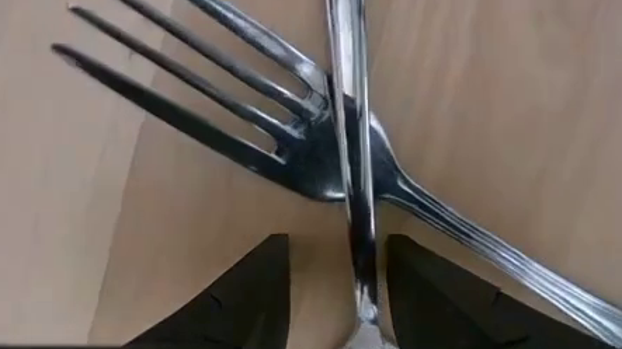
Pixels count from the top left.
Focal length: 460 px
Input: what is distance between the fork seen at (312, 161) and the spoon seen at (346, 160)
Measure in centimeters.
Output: 0.7 cm
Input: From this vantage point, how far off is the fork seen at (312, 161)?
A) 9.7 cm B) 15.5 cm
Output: A)
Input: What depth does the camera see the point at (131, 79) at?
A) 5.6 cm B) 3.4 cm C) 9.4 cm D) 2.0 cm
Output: C)
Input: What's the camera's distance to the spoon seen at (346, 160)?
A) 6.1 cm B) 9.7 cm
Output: B)
